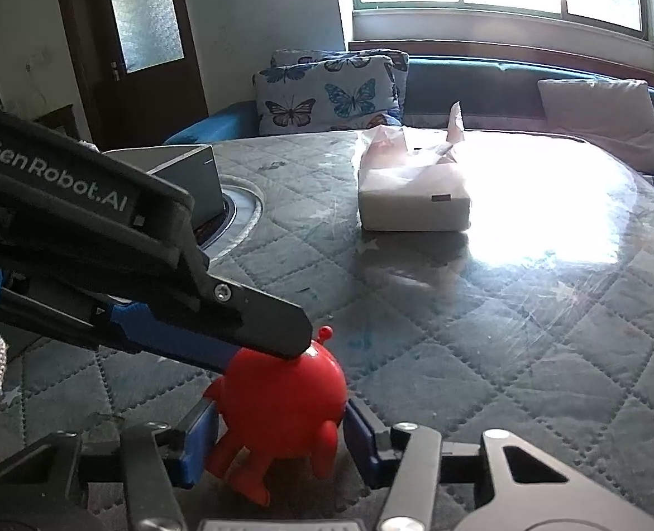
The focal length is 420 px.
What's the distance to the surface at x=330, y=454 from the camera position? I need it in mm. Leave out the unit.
119
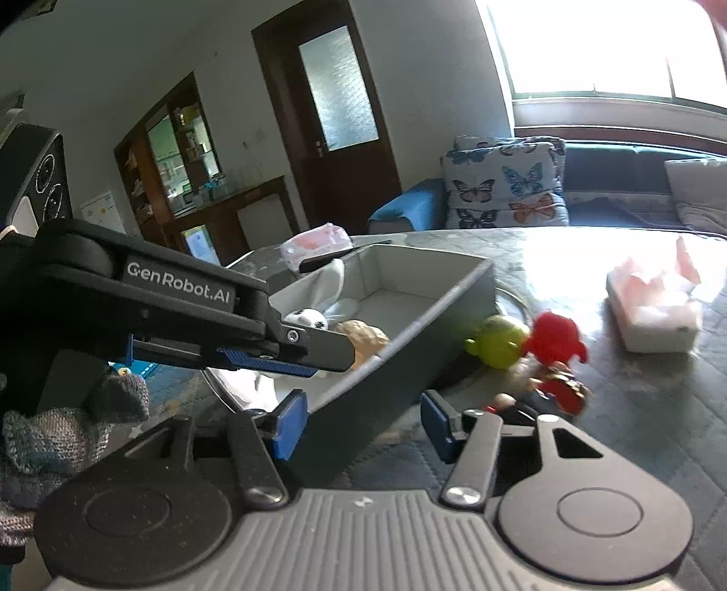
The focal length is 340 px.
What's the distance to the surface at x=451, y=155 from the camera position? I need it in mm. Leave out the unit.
1567
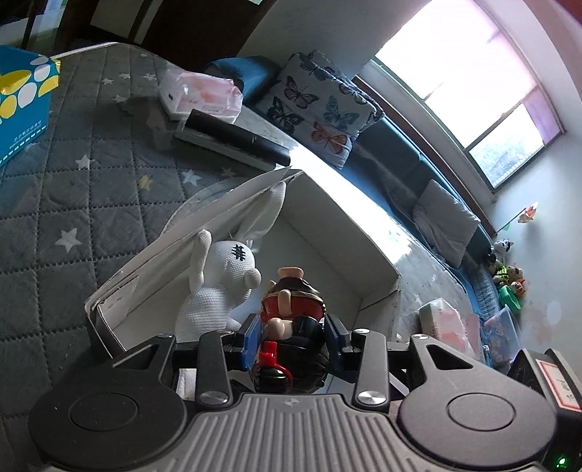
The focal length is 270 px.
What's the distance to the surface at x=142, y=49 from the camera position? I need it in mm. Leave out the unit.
407
